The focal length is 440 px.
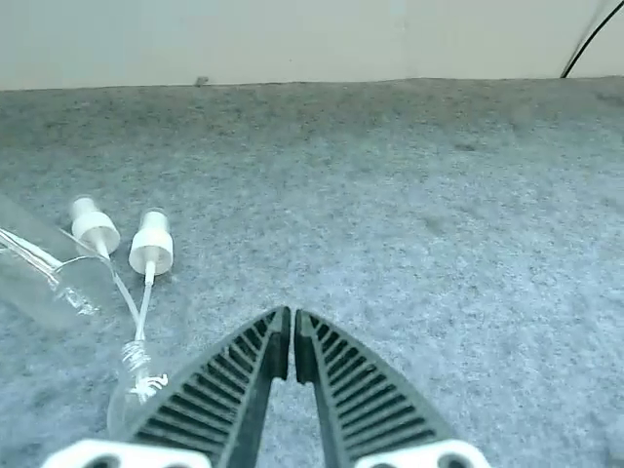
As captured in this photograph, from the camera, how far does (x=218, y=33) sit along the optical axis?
391mm

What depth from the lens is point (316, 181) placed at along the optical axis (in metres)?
0.32

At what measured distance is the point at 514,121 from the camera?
1.347 ft

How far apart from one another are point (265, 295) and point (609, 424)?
0.18 m

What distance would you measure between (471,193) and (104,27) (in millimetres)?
330

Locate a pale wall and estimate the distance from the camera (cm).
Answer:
(292, 38), 40.7 cm

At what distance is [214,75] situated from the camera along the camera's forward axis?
1.365 ft

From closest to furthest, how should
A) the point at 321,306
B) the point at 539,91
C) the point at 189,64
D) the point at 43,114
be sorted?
the point at 321,306, the point at 43,114, the point at 189,64, the point at 539,91

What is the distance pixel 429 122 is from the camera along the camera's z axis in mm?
397

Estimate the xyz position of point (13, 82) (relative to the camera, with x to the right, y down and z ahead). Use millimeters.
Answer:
(-272, -133, 384)

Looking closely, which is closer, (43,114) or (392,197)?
(392,197)

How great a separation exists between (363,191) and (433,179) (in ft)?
0.19

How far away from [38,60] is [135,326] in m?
0.29

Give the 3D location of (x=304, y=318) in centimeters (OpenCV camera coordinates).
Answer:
(-0.5, 2.4, 12.4)

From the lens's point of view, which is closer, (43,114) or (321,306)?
(321,306)

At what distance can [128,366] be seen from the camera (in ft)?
0.63

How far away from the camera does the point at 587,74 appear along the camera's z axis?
49.6 centimetres

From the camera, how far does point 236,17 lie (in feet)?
1.26
